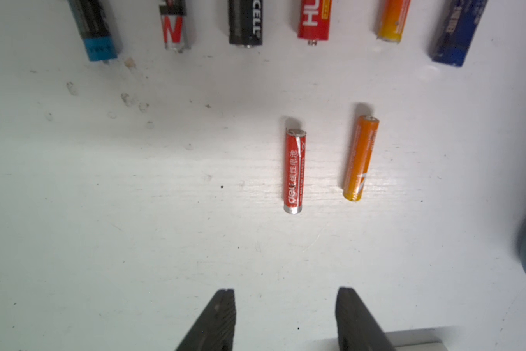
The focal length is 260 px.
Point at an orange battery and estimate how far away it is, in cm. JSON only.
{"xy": [360, 158], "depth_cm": 13.3}
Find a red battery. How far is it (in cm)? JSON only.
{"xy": [294, 170], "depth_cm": 13.1}
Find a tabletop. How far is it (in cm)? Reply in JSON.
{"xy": [80, 225], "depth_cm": 13.7}
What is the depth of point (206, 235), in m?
0.150
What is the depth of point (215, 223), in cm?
14.7
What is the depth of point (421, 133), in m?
0.142
